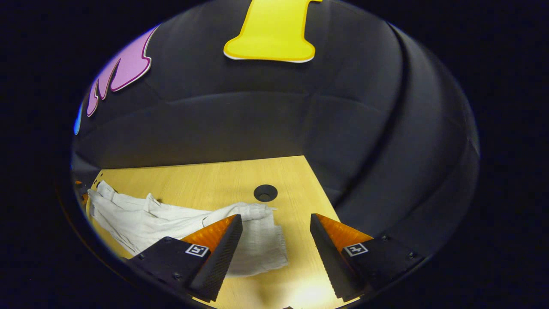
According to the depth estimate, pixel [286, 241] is 196 mm from the camera.
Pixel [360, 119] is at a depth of 316 mm.
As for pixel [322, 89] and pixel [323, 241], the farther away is pixel [322, 89].
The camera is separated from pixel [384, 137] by 302 mm.
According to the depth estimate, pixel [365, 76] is 231 mm from the camera.
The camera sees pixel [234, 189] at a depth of 296 mm.
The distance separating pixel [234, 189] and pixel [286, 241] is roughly 170 mm.
